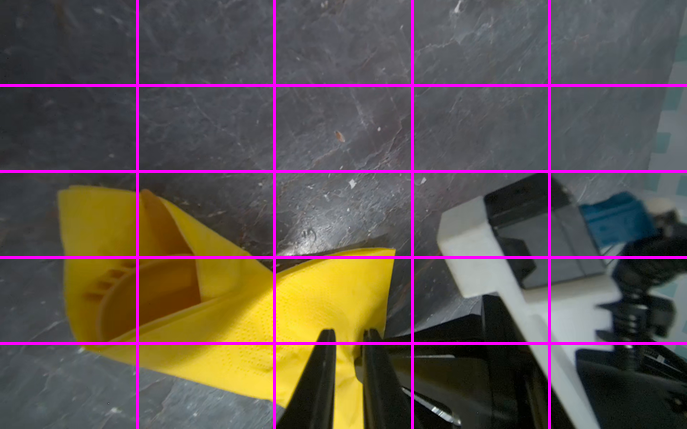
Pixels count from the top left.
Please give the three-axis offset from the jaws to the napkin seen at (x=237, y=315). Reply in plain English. Move the gripper 0.047 m left, 0.001 m up and 0.013 m forward.
